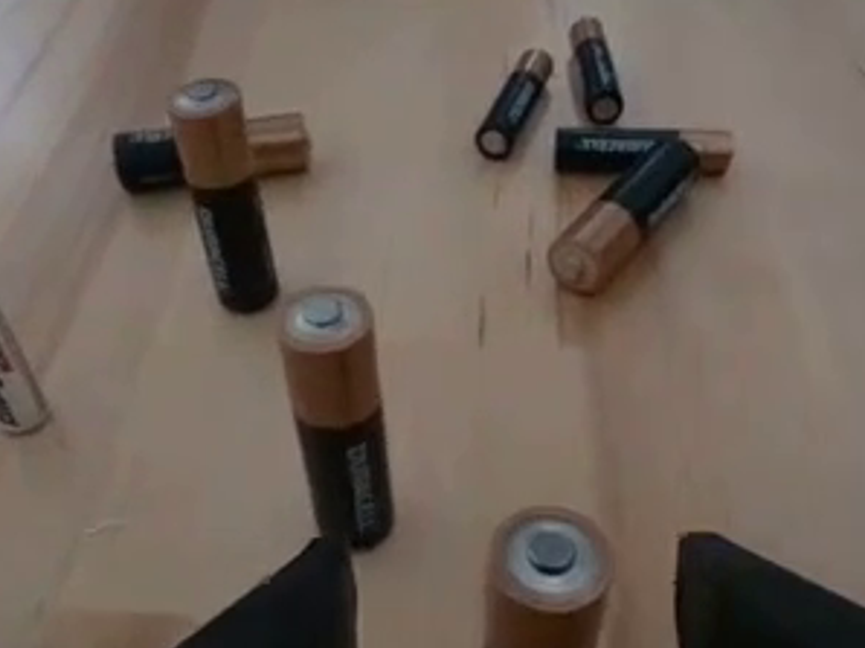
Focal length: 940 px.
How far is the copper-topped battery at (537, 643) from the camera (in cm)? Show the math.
Physical size ≈ 1.3 cm
Edges: (485, 641), (596, 646)
Size in pixels = sqrt((596 - 485)^2 + (646 - 641)^2) = 111 px
Depth = focal length * physical size / size in pixels = 940 * 1.3 / 111 = 11.0 cm
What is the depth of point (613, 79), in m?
0.249
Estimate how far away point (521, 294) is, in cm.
20.7
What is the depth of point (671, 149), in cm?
21.8
